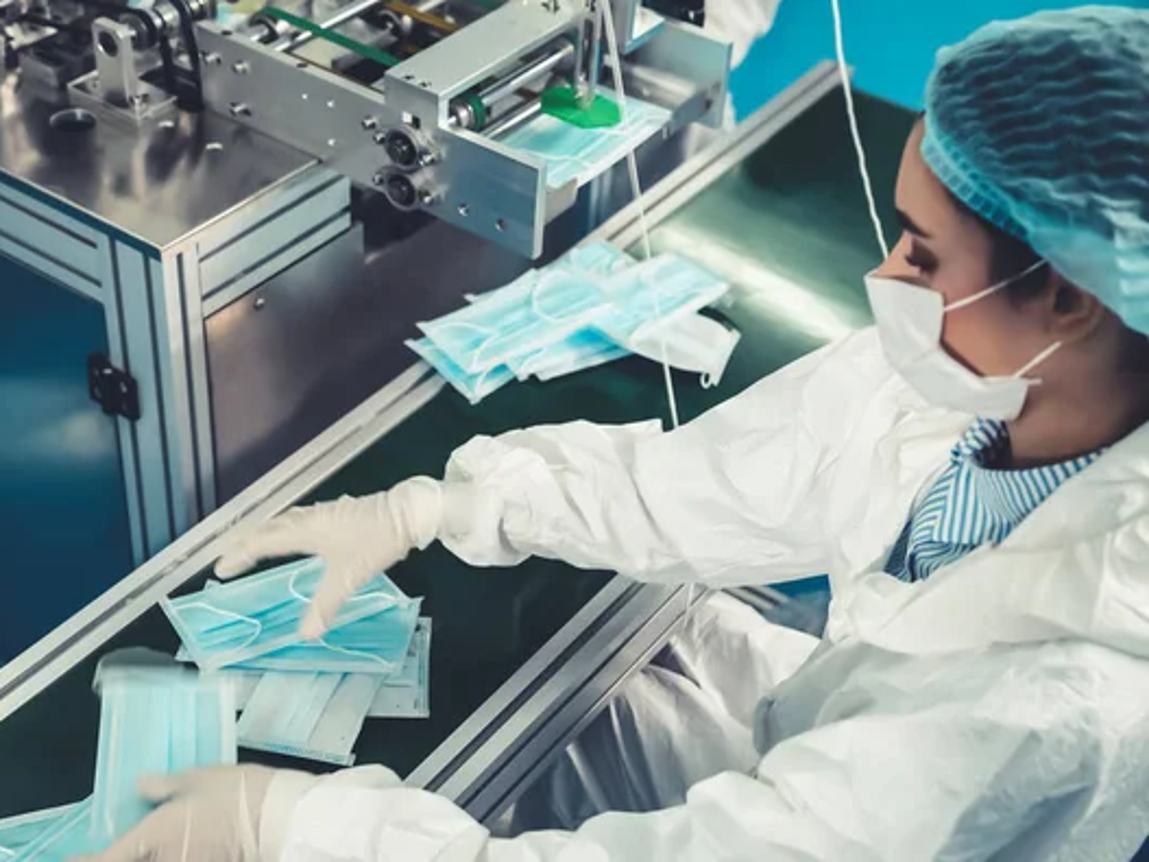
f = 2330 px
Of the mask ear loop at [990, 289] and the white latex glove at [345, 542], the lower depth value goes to the mask ear loop.
